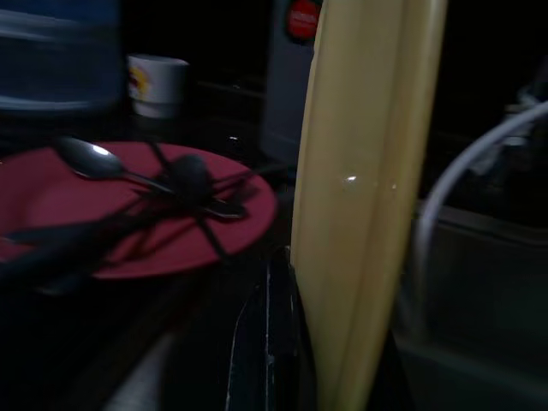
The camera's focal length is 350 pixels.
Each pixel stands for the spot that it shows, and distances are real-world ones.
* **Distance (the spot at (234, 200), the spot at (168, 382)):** 0.15 m
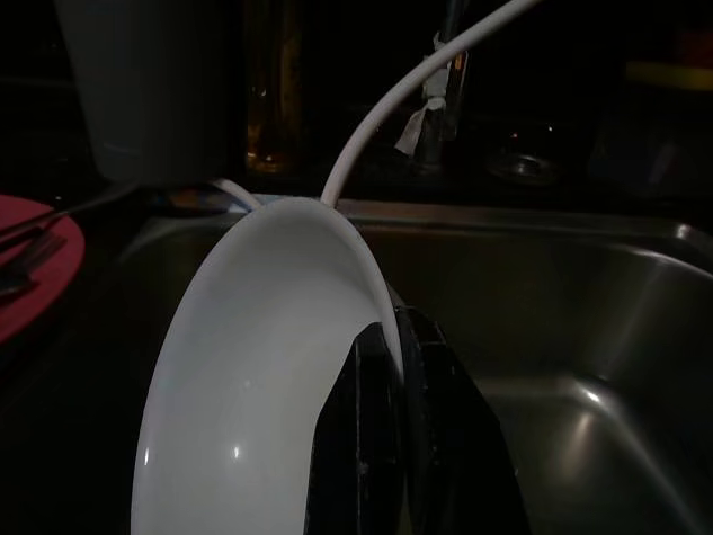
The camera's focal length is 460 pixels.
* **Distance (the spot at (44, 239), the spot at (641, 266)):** 0.44 m
